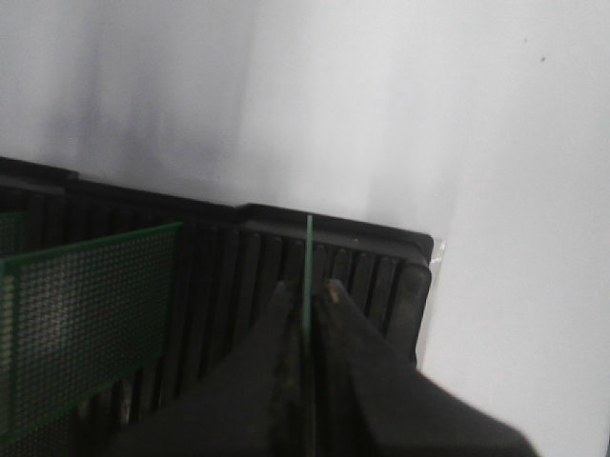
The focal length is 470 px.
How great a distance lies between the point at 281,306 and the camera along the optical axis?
0.099 meters

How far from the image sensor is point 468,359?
0.243 m

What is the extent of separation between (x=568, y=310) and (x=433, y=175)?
0.099 m

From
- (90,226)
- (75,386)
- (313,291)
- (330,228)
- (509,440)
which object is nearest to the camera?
(509,440)

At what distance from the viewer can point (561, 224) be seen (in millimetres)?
239

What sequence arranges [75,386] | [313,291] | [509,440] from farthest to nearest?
[75,386] > [313,291] > [509,440]

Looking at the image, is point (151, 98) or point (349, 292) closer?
point (349, 292)

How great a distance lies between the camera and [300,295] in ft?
0.345

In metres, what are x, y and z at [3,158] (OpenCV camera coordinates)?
(-0.146, -0.025, 0.230)

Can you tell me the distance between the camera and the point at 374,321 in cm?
20.1

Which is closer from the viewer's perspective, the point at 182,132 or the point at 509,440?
the point at 509,440

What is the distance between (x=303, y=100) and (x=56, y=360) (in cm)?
15.3

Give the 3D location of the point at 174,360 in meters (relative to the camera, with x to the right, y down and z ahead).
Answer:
(-0.057, 0.066, 0.207)

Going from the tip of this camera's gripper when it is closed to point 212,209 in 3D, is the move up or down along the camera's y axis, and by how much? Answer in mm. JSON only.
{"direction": "up", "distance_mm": 33}

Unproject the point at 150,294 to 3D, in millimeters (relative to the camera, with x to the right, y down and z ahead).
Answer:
(-63, 35, 192)

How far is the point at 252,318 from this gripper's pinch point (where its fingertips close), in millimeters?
92

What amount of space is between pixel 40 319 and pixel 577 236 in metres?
0.239

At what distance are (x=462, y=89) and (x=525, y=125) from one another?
36mm

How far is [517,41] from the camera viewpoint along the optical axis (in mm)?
231

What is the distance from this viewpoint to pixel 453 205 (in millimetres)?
236

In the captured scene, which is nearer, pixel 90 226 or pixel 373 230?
pixel 90 226

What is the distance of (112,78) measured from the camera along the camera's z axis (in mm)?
232

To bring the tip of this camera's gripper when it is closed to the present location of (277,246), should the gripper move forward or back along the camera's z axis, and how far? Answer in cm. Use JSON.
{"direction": "forward", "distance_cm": 8.2}

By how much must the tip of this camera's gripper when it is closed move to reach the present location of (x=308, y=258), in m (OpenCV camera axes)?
(0.001, -0.017, 0.031)

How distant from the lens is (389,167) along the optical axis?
0.235 metres

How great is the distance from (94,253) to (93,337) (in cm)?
3.2

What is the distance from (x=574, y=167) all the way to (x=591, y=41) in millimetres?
61
